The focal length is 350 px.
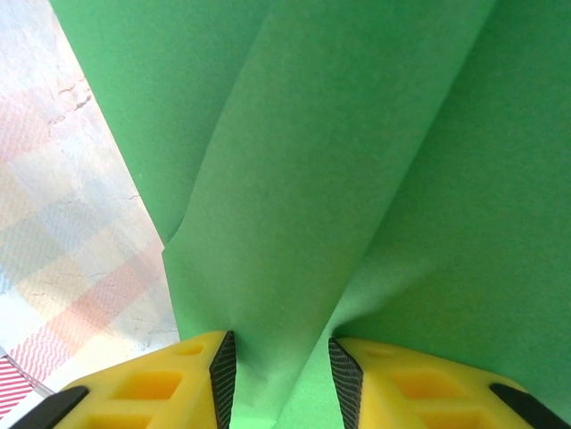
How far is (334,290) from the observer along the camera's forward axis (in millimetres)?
72

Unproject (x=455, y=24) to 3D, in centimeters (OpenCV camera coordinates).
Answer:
(2.0, -2.2, 4.1)

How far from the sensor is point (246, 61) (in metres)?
0.056

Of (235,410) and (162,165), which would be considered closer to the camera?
(162,165)

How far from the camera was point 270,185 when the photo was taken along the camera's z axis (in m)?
0.064

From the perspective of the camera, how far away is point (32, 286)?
218 mm

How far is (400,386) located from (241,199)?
48mm

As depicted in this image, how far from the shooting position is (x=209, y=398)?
0.069 meters

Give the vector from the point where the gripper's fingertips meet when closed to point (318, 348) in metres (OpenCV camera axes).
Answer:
(0.008, -0.001, -0.002)

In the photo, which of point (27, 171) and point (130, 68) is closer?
point (130, 68)

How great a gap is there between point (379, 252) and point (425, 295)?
12mm

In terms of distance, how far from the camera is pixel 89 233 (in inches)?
5.15

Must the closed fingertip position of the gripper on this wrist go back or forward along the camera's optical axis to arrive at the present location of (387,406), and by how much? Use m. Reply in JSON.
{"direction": "back", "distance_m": 0.035}

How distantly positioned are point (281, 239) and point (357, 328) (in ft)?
0.096

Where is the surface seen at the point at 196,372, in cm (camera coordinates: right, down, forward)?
(-1.7, 3.1, 6.9)

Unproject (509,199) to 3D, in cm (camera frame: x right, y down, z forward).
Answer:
(3.3, -0.2, 5.0)

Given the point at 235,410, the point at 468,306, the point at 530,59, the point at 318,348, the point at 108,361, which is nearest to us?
the point at 530,59

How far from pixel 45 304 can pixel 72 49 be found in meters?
0.207

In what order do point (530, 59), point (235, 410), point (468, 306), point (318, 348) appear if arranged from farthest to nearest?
point (235, 410), point (318, 348), point (468, 306), point (530, 59)

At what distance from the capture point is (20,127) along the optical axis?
113 millimetres

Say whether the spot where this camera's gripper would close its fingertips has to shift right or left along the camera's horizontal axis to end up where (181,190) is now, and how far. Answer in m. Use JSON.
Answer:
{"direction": "left", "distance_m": 0.025}

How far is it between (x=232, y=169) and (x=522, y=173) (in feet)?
0.151

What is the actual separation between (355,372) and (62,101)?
9.9cm

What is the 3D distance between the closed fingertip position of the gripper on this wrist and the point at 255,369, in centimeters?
1.2

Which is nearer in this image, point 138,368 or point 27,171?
point 138,368

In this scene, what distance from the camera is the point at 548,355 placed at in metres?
0.061

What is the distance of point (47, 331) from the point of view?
0.272m
